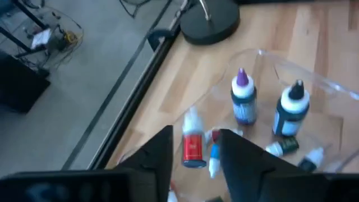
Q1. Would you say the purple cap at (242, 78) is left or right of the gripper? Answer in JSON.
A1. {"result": "right"}

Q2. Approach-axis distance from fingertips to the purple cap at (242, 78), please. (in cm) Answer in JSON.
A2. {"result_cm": 13.0}

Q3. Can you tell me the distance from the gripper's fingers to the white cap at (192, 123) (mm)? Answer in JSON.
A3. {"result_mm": 8}

